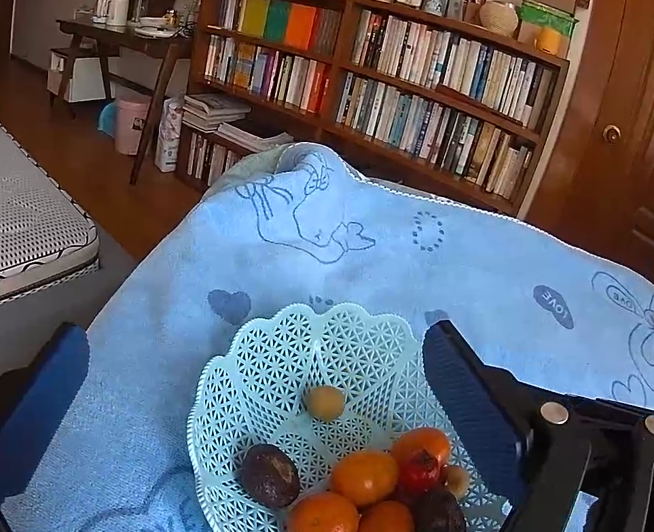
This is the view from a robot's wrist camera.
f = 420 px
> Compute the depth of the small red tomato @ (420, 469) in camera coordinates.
The distance between the lens and the small red tomato @ (420, 469) is 232 mm.
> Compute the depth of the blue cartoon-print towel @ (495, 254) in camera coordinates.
The distance between the lens and the blue cartoon-print towel @ (495, 254) is 566 mm.
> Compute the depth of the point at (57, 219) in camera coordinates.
The distance between the lens and the point at (57, 219) is 947 mm.
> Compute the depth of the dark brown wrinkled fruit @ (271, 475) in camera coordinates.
The distance between the lens and the dark brown wrinkled fruit @ (271, 475) is 216 mm.
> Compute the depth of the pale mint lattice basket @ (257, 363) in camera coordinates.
The distance between the lens and the pale mint lattice basket @ (257, 363) is 270 mm.
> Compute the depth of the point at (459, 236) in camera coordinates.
The distance between the lens and the point at (459, 236) is 571 mm.
